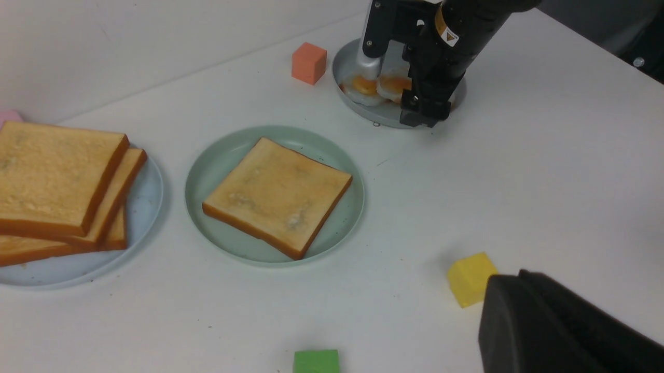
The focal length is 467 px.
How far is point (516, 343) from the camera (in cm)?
8.9
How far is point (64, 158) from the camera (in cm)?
44.3
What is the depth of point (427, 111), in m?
0.506
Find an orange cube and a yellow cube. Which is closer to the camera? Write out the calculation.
Orange cube: pixel (309, 62), depth ≈ 60.9 cm
Yellow cube: pixel (469, 277), depth ≈ 43.3 cm
Compare the depths: 43.3 < 60.9
Closer to the camera: yellow cube
